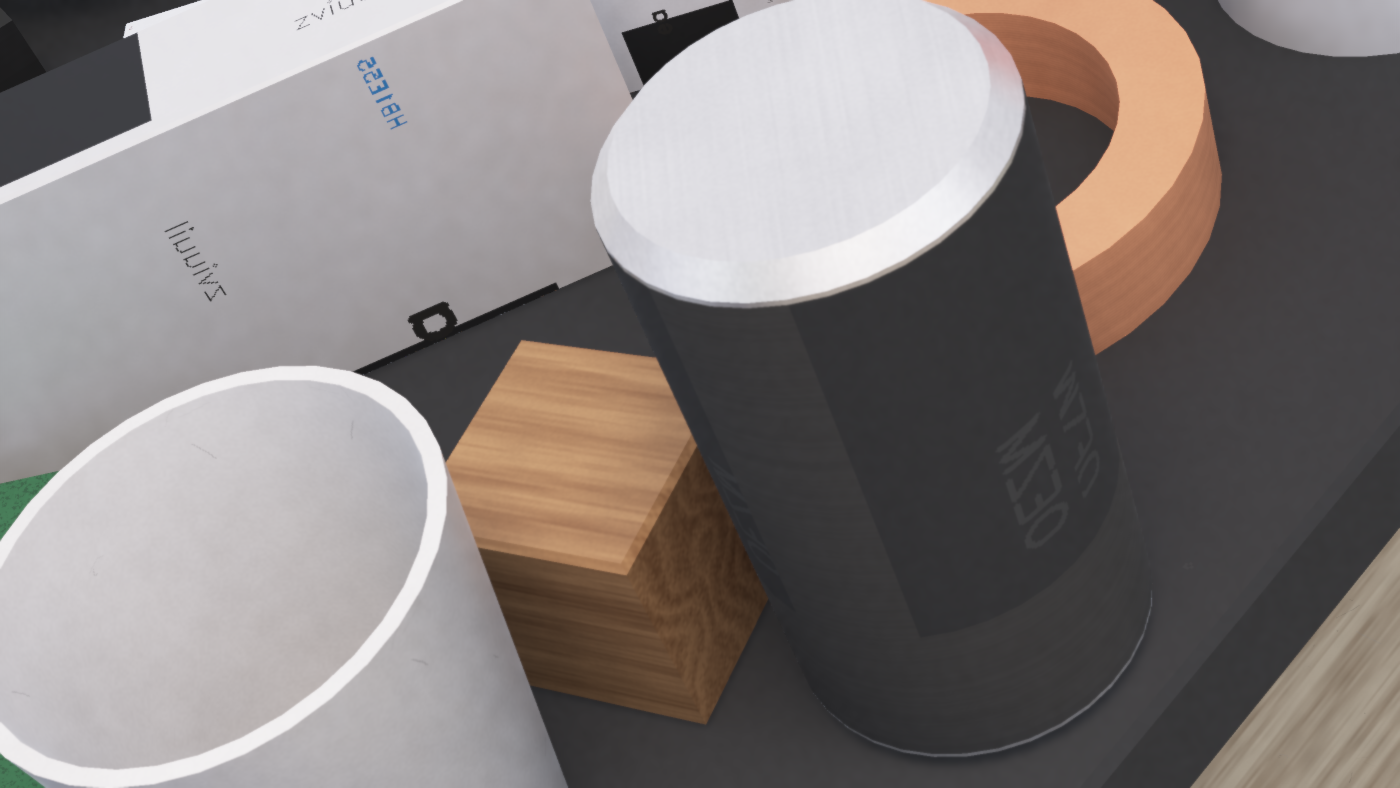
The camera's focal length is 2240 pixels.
Input: which is nearer, the can at (885,364) or the surface at (1195,185)
Reply in plain English.
Output: the can at (885,364)
Input: The block at (605,532) and the surface at (15,225): which one is nearer to the camera? Reply in plain English.
Output: the block at (605,532)
Input: Tell me the distance from the viewpoint to the surface at (975,655). No need to be exact. Reply in plain English.
Output: Approximately 366 mm.
Input: For my depth test, please say which of the surface at (1009,167) and the surface at (427,174) is the farther object. Reply in plain English.
Output: The surface at (427,174) is deeper.
